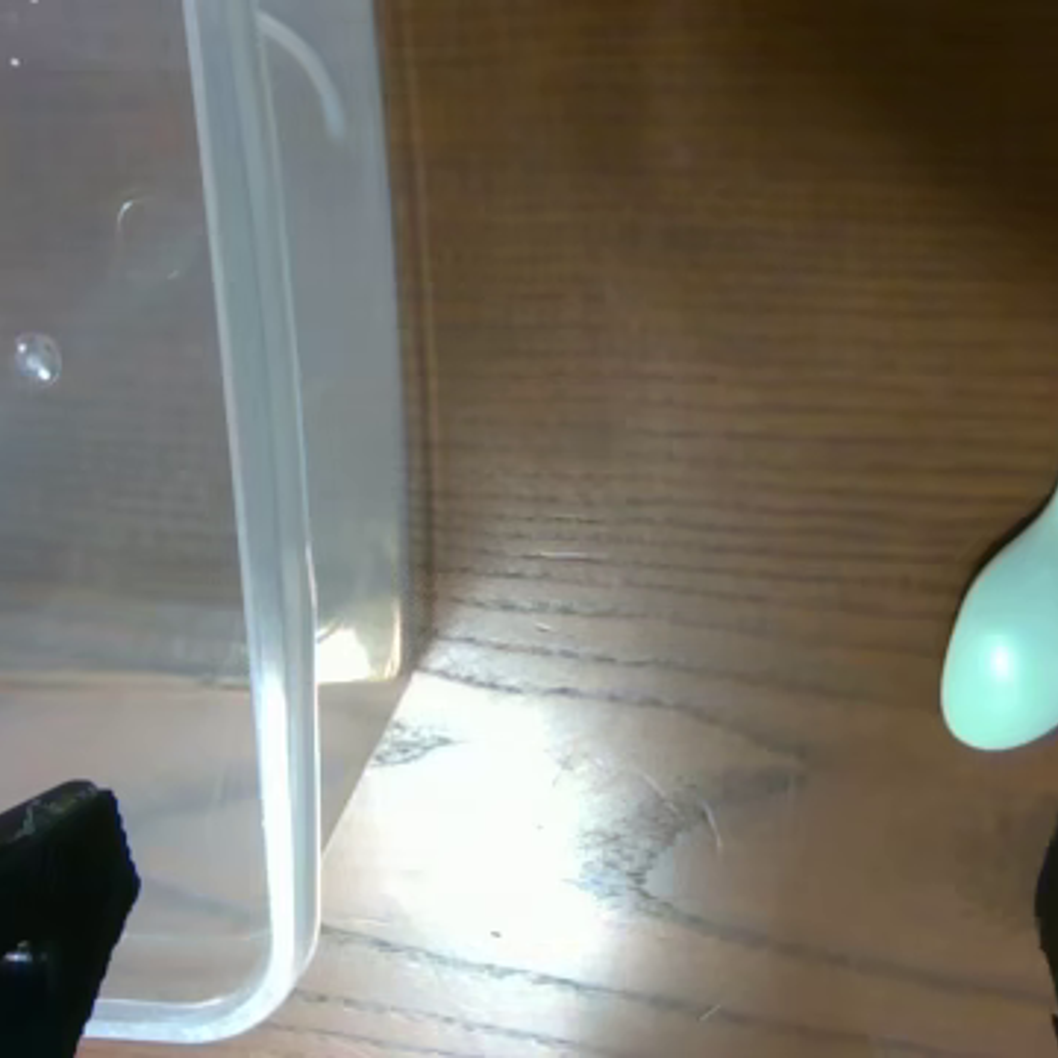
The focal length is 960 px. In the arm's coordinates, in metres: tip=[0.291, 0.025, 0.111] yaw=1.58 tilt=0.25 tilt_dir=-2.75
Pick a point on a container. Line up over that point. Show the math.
Container: pixel (22, 380)
Spot straight below the gripper: (624, 571)
Error right in the image: about -0.141 m
Error up in the image: about 0.041 m
Image right, in the arm's axes = (cos(yaw), sin(yaw)) = (cos(1.58), sin(1.58)) = (-0.009, 1.000)
Image up, in the arm's axes = (-sin(yaw), cos(yaw)) = (-1.000, -0.009)
Move = error right * image right + error up * image up = -0.141 * (-0.009, 1.000) + 0.041 * (-1.000, -0.009) = (-0.040, -0.141) m
Target = tip + move = (0.291, 0.025) + (-0.040, -0.141) = (0.251, -0.116) m
Length of the move = sqrt((-0.040)^2 + (-0.141)^2) = 0.147 m
Lined up already (within 0.02 m)? 0.147 >= 0.02, so no
